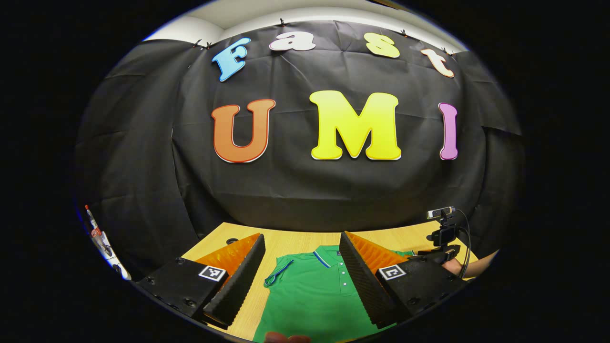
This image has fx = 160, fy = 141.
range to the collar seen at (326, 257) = 16.3 inches.
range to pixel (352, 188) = 20.7 inches.
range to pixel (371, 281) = 2.4 inches.
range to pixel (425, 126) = 17.2 inches.
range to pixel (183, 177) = 22.4 inches.
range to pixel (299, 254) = 17.2 inches.
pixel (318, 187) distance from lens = 21.3 inches.
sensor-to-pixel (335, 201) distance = 21.4 inches.
